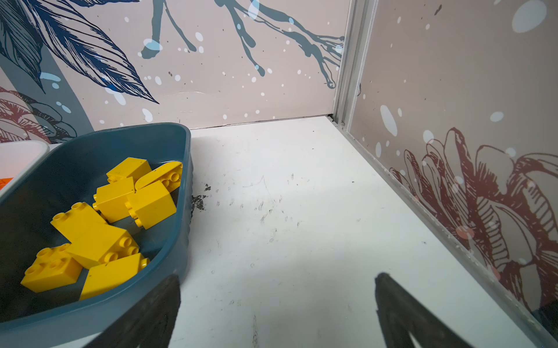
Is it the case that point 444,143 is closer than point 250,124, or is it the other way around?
point 444,143

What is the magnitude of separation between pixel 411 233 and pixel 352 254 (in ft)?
0.263

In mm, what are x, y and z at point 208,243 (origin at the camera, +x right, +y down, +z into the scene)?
(-79, 77, 222)

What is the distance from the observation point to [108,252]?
0.180 m

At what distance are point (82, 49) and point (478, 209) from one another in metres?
0.660

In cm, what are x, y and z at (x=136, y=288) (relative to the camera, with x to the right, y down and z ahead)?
(-9.6, 7.5, 13.2)

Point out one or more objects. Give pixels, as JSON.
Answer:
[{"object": "white tub", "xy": [20, 153]}]

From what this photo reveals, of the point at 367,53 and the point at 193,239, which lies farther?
the point at 367,53

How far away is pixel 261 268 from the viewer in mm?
201

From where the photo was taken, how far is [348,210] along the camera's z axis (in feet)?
0.851

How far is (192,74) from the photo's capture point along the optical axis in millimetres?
410

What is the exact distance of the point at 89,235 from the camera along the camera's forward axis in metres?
0.191

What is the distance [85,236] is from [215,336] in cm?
15.4

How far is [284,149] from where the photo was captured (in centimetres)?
36.5

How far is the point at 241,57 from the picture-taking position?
1.353 feet

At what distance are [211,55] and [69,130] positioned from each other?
1.097 feet

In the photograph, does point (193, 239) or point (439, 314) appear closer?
point (439, 314)

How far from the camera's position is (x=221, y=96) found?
44.6cm
